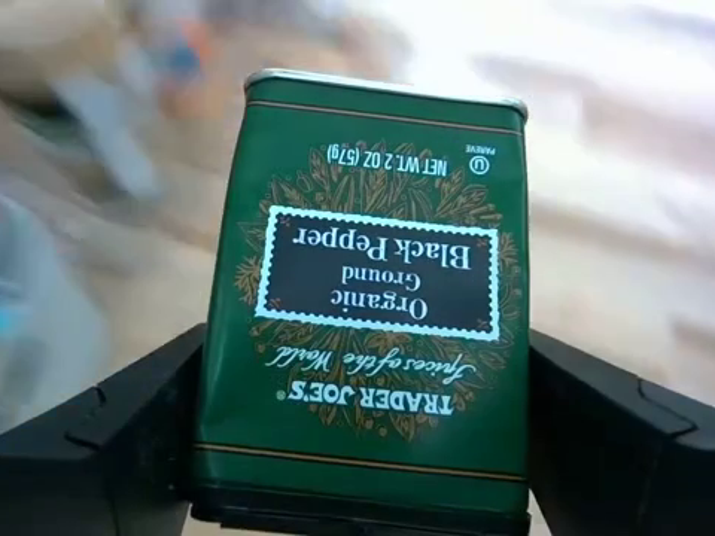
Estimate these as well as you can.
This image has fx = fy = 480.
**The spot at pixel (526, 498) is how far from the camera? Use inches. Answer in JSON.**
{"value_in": 3.2}

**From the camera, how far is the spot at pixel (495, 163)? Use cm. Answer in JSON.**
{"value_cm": 9.6}

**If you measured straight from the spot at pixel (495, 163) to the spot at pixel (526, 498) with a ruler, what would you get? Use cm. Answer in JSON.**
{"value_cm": 6.0}

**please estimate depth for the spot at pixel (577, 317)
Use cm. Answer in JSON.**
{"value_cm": 24.1}

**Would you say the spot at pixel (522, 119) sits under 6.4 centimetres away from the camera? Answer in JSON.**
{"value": false}

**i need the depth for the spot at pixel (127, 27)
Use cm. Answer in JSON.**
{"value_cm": 29.6}

